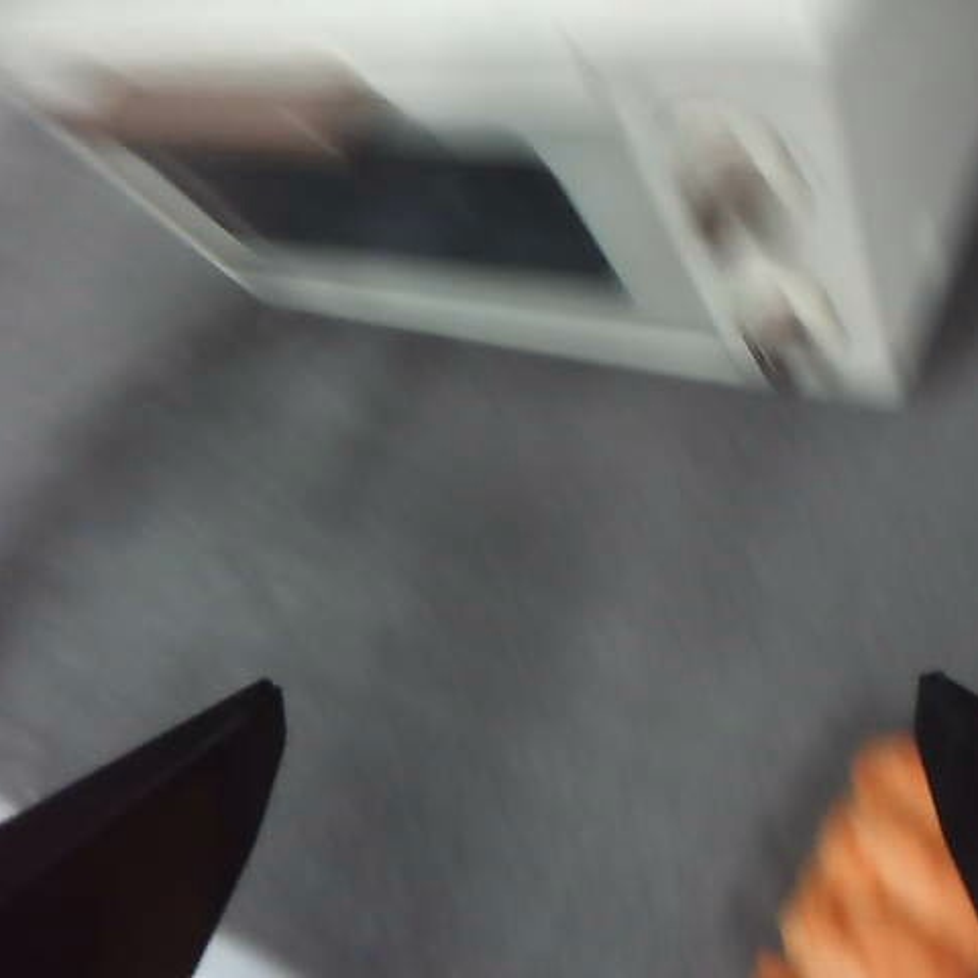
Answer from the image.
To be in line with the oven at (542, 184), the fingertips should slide 1.9 cm left.
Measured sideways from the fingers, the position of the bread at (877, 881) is 7.7 cm right.
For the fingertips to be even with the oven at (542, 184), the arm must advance 20.8 cm.
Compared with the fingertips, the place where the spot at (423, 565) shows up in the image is higher.
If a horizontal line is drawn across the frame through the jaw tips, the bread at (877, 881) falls below it.
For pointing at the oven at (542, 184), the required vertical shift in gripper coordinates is up.
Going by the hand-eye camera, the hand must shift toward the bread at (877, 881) down.
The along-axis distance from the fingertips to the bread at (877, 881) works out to 9.7 cm.
